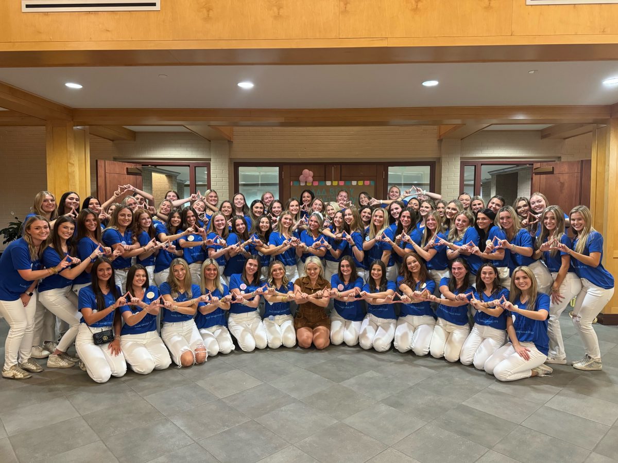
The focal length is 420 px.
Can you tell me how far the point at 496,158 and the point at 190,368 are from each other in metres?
7.37

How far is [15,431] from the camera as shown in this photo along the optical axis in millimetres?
3096

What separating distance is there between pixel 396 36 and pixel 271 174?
592cm

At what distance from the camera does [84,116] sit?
6.09 meters

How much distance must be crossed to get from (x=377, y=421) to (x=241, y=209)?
3.56m

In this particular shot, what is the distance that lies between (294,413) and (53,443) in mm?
1715

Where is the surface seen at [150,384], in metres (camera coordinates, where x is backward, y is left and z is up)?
(-3.89, 1.47, -1.42)

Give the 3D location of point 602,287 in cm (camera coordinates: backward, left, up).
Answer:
(-422, -295, -57)

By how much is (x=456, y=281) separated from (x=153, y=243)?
3.37 metres

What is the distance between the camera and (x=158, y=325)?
4992 mm

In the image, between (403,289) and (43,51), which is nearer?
(43,51)

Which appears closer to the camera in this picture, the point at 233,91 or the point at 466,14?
the point at 466,14

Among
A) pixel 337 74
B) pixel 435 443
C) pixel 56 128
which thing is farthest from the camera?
pixel 56 128

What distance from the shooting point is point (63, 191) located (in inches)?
241

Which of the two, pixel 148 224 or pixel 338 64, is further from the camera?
pixel 148 224

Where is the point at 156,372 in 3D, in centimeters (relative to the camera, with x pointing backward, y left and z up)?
(-419, 152, -140)

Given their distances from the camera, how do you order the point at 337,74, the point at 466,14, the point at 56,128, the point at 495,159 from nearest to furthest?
the point at 466,14
the point at 337,74
the point at 56,128
the point at 495,159

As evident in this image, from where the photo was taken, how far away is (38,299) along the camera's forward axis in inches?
169

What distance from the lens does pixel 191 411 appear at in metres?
3.37

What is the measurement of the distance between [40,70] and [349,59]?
3222mm

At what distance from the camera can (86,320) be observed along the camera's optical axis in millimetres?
4035

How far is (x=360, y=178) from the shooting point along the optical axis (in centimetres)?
909

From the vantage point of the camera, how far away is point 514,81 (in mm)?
4684
